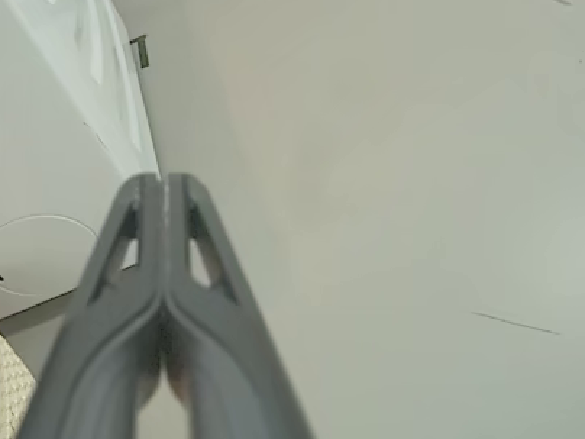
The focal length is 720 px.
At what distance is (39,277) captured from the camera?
0.63 metres

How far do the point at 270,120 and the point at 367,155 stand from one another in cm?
12.8

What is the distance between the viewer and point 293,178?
0.76 meters

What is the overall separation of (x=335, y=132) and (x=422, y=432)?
0.35 meters

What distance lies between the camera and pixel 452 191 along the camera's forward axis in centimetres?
68.7

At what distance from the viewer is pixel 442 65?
2.664 feet

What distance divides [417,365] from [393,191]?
18.9 cm

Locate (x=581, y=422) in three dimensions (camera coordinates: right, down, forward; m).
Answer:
(0.183, 0.131, 0.520)

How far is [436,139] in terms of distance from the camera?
736mm

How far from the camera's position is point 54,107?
20.34 inches

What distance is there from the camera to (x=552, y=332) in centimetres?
57.0

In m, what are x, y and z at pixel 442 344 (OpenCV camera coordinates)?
(0.109, 0.093, 0.584)

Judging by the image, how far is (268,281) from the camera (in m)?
0.67

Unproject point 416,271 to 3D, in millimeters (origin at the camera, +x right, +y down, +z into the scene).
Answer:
(99, 42, 636)

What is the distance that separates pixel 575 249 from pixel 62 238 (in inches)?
16.32

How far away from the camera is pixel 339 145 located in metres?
0.77
